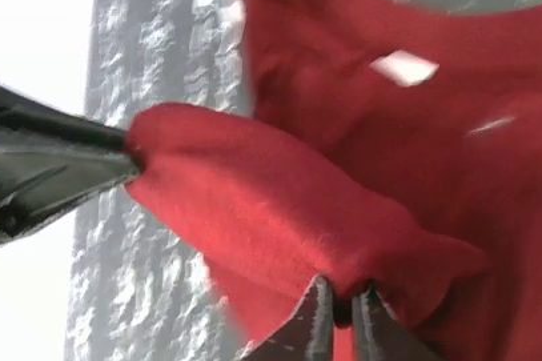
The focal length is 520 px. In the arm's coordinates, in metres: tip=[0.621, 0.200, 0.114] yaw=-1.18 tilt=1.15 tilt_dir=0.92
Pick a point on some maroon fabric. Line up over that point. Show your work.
Maroon fabric: pixel (501, 189)
Where the gripper would land: (342, 286)
Gap right in the image ≈ -0.004 m
Gap up in the image ≈ 0.033 m
Image right, in the arm's axes = (cos(yaw), sin(yaw)) = (cos(-1.18), sin(-1.18)) = (0.381, -0.925)
Image up, in the arm's axes = (-sin(yaw), cos(yaw)) = (0.925, 0.381)
Move = gap right × image right + gap up × image up = -0.004 × (0.381, -0.925) + 0.033 × (0.925, 0.381) = (0.029, 0.016) m
New position = tip + move = (0.621, 0.200) + (0.029, 0.016) = (0.650, 0.216) m
Length of the move = √(0.029² + 0.016²) = 0.033 m
Already lined up (within 0.02 m)? 0.033 ≥ 0.02, so no
